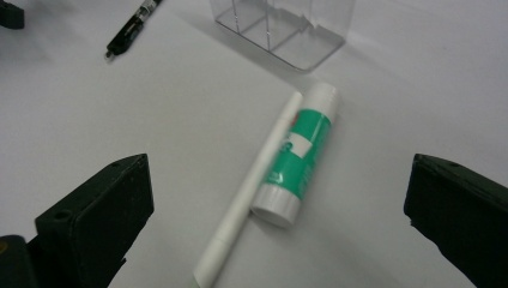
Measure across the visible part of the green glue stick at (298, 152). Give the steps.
True span ~ 2.3 cm
Edge pixels: (281, 146), (317, 160)
Span in pixels = sqrt((317 - 281)**2 + (160 - 146)**2) = 39 px
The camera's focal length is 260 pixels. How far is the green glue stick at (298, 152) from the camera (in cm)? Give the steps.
Distance from the camera = focal length * true span / span in pixels = 260 * 2.3 / 39 = 15.3 cm
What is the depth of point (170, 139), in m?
0.20
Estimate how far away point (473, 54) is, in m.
0.21
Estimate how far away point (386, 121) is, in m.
0.19
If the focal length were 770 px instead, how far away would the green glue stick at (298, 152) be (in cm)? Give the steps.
Distance from the camera = focal length * true span / span in pixels = 770 * 2.3 / 39 = 45.4 cm
